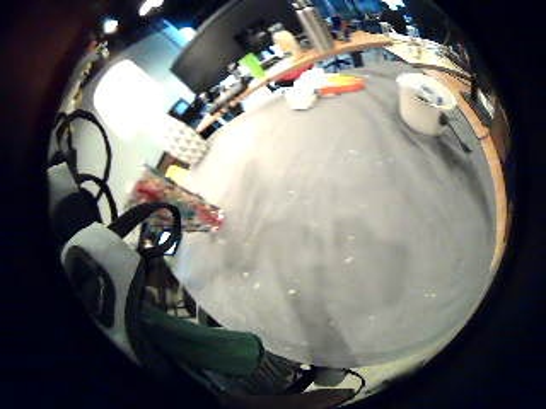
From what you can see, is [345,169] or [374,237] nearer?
[374,237]

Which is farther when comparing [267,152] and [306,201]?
[267,152]

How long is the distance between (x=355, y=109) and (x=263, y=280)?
41.0 cm

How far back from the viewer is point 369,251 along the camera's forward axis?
0.481ft

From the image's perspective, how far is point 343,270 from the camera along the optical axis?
0.155 meters

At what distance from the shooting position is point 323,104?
314 mm

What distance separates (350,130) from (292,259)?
276mm

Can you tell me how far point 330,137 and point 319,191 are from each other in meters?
0.127

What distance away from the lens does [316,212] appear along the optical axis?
21.1cm

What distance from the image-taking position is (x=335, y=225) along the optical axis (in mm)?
189

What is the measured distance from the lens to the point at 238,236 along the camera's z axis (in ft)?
0.876

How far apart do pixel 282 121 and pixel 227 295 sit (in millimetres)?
464

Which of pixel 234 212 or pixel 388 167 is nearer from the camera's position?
pixel 388 167

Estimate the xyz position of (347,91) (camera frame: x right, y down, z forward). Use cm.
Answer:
(20.4, -27.2, 29.2)

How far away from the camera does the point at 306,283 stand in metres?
0.168

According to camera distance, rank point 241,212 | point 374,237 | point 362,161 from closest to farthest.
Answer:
point 374,237 → point 362,161 → point 241,212

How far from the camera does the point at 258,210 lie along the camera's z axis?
270mm

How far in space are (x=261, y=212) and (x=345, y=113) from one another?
29.8 centimetres

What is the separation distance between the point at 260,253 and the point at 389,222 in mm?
218

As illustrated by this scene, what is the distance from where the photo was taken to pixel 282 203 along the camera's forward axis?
248mm

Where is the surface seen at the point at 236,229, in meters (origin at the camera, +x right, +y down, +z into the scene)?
(-0.087, 0.095, 0.277)

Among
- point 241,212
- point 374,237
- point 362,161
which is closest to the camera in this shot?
point 374,237

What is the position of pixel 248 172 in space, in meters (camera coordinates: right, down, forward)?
(-0.072, -0.035, 0.340)
